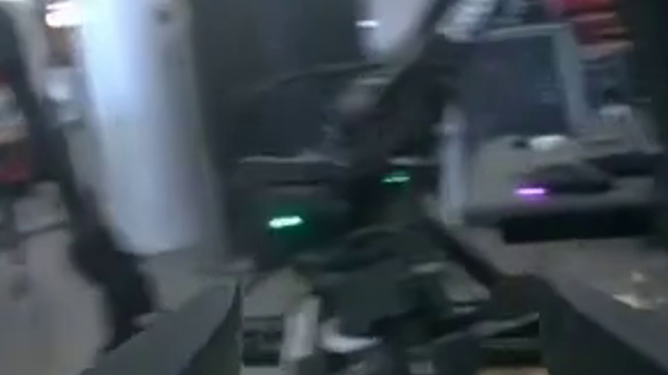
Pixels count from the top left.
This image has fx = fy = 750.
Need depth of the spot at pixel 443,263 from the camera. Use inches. 19.3 in
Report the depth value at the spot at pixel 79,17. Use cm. 393.9 cm
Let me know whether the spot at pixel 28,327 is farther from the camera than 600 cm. no
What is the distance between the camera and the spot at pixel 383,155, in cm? 49.7 cm
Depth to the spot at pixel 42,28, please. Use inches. 164.5 in
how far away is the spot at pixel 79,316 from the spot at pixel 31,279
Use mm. 795 mm
